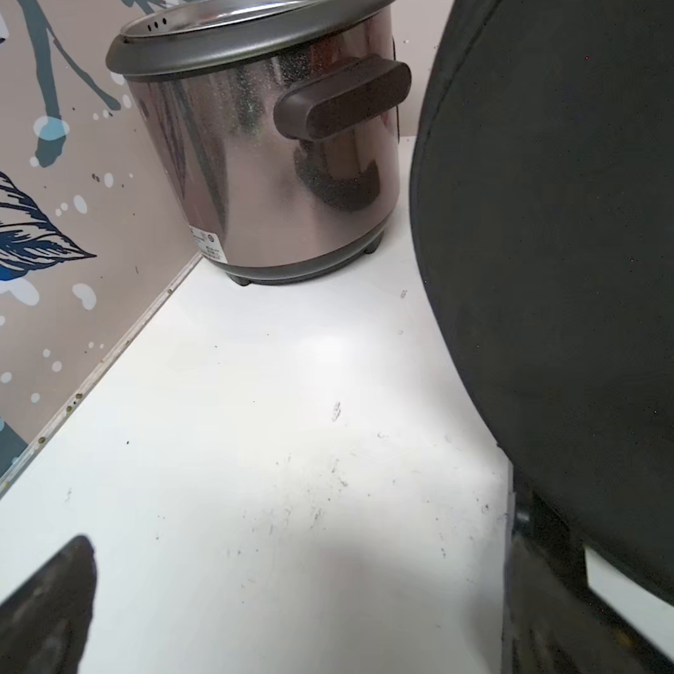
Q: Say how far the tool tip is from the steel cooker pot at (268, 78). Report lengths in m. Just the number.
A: 0.223
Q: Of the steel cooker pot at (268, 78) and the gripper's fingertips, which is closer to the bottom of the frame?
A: the gripper's fingertips
